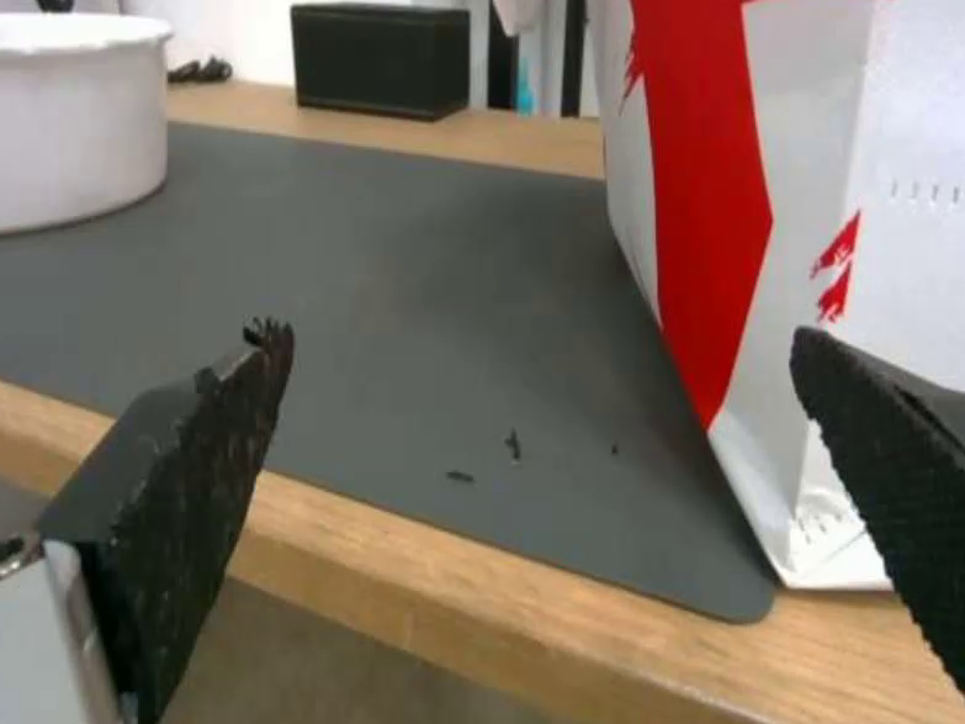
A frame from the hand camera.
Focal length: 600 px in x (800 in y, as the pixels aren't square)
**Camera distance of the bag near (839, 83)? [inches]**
approximately 5.9 in

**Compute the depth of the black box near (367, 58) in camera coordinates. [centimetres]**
approximately 73.6 cm

